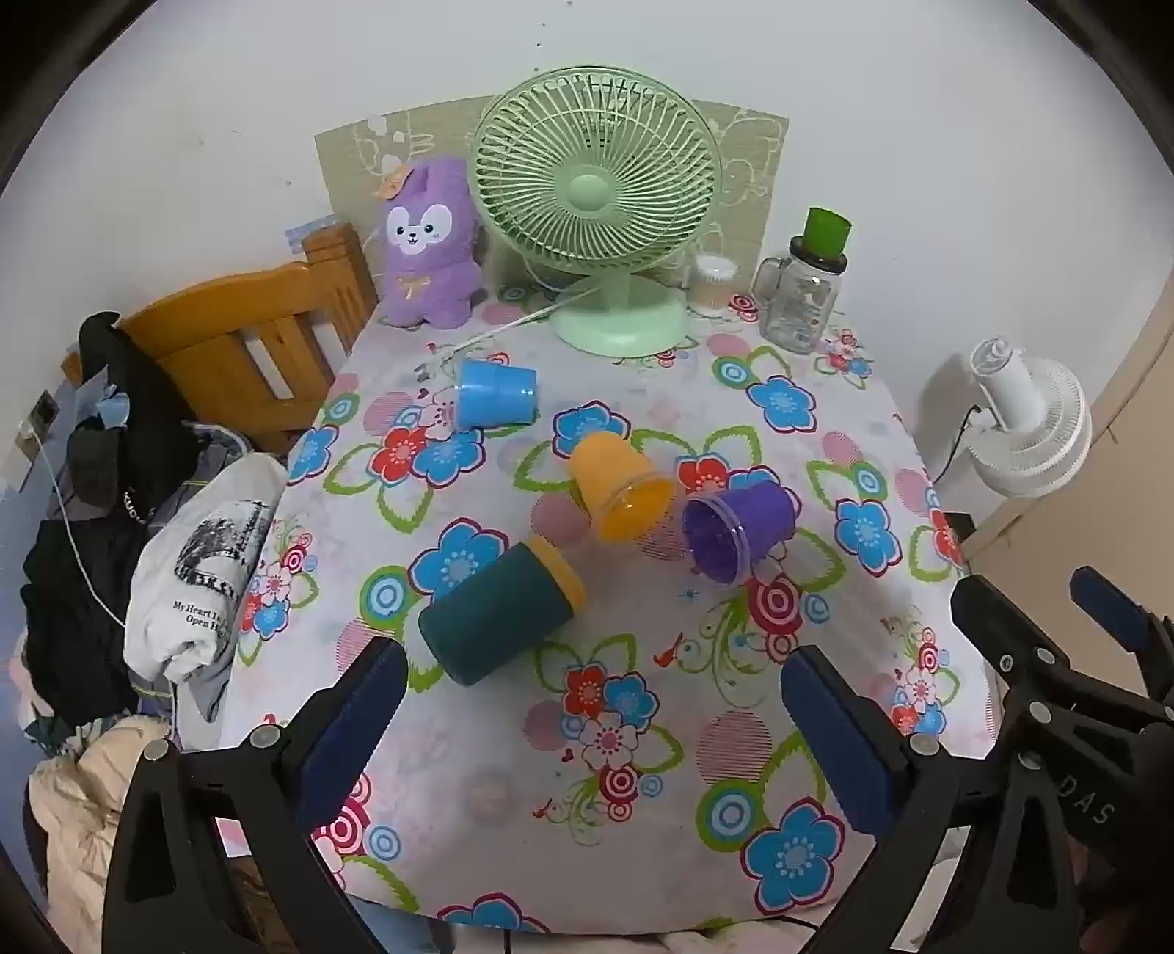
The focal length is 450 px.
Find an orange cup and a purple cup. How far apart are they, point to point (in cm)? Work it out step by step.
Orange cup: at (625, 494), depth ≈ 32.2 cm
Purple cup: at (731, 528), depth ≈ 29.6 cm
Gap in the image plane ≈ 7.5 cm
Depth gap = 32.2 - 29.6 = 2.6 cm
Straight-line distance = sqrt(gap in the image plane^2 + depth gap^2) = sqrt(7.5^2 + 2.6^2) = 7.9 cm
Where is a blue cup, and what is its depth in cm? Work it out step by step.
Location: (495, 395)
Opposite edges: (456, 394), (536, 394)
Apparent size = 536 - 456 = 80 px
True size ≈ 7.4 cm
Distance from the camera = focal length * true size / apparent size = 450 * 7.4 / 80 = 41.6 cm
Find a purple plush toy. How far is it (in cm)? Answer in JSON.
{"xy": [430, 276], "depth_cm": 46.5}
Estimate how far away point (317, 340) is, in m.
0.628
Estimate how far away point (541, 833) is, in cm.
25.0
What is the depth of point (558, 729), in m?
0.291
